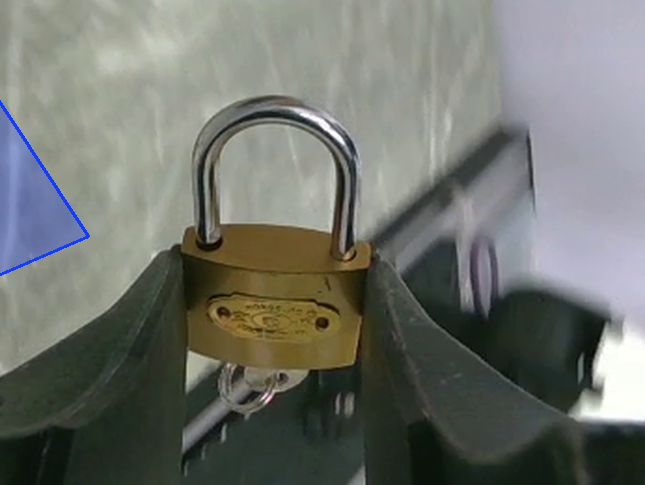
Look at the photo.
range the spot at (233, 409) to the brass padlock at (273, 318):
296mm
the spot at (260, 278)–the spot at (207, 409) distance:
289mm
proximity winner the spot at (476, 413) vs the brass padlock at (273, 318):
the spot at (476, 413)
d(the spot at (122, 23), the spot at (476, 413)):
289mm
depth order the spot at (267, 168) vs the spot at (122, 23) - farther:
the spot at (267, 168)
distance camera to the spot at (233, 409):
425mm
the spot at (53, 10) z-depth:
291mm
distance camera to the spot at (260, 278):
139mm
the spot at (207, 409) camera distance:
410mm
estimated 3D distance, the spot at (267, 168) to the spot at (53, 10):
158mm
